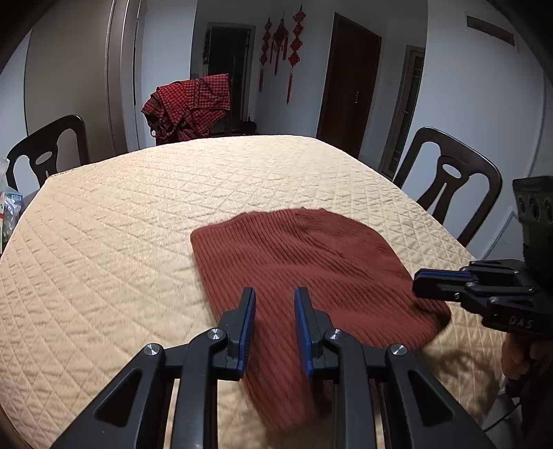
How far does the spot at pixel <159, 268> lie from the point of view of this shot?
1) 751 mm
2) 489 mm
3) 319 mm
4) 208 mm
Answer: 4)
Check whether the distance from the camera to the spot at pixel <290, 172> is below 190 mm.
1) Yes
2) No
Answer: 2)
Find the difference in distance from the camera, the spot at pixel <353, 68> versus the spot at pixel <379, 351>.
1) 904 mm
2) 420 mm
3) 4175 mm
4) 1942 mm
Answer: 4)
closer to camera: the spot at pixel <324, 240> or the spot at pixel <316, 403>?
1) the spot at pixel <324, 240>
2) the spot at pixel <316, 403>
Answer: 2)
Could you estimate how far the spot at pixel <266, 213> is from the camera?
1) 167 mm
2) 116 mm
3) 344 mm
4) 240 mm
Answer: 4)
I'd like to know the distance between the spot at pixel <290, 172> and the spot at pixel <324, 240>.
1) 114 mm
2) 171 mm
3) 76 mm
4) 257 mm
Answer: 4)
